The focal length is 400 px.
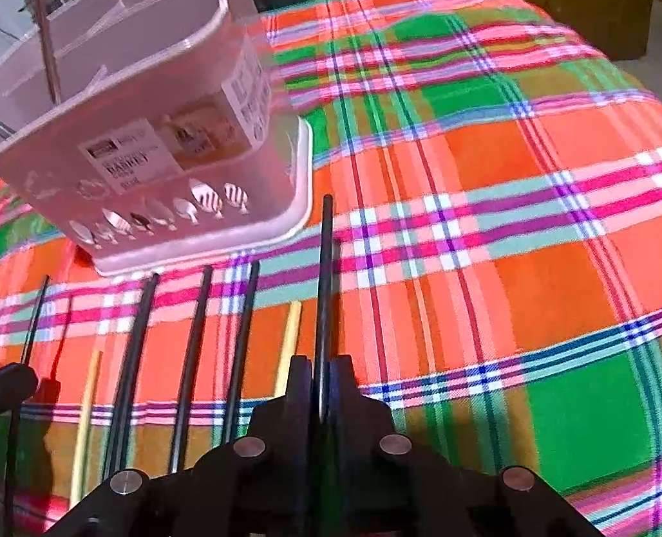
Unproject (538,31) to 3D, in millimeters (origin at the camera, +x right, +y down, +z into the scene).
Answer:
(158, -178, 229)

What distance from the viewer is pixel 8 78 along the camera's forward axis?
147 millimetres

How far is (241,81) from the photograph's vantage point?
0.136 meters

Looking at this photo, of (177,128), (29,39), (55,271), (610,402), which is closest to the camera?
(610,402)

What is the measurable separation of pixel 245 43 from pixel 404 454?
155 mm

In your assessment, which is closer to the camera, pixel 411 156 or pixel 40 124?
pixel 40 124

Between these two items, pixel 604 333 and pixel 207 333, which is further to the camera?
pixel 207 333

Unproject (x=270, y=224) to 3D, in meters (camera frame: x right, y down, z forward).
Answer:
(-0.029, -0.021, 0.187)

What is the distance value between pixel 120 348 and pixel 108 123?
0.371 ft

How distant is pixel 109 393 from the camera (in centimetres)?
16.7

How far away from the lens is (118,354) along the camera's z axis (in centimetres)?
17.9

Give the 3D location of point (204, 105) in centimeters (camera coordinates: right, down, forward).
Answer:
(-4.5, -5.8, 12.8)

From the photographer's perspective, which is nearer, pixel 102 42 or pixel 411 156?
pixel 102 42

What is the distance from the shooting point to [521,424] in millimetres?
116

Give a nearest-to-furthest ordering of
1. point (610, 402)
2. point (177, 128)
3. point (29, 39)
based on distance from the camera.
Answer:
1. point (610, 402)
2. point (177, 128)
3. point (29, 39)

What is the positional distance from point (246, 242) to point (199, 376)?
0.069 m

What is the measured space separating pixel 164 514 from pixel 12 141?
161 mm

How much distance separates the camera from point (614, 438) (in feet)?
0.328

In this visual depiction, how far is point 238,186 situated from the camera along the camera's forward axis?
16.6 cm

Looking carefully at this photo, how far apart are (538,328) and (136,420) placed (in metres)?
0.173

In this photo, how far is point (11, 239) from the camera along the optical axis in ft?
0.891

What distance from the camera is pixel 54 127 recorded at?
122 mm

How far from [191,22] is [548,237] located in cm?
17.5
